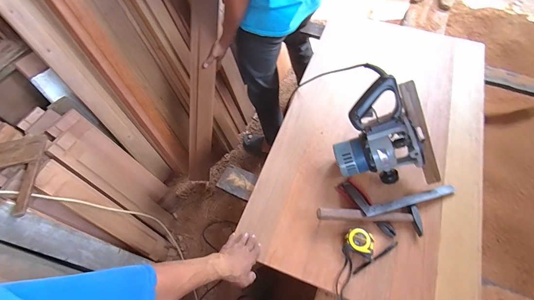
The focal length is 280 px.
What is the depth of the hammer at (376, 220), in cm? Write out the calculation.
Edges: (317, 218), (420, 216)
Real size parallel to the image plane ≈ 28.1 cm
Size in the image = sqrt((420 - 317)^2 + (218 - 216)^2) = 103 px
Distance from the camera = focal length * real size / size in the image = 280 * 28.1 / 103 = 76.4 cm
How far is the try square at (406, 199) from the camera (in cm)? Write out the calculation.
Edges: (342, 186), (454, 190)
Real size parallel to the image plane ≈ 32.3 cm
Size in the image = sqrt((454 - 342)^2 + (190 - 186)^2) = 112 px
Distance from the camera = focal length * real size / size in the image = 280 * 32.3 / 112 = 80.8 cm
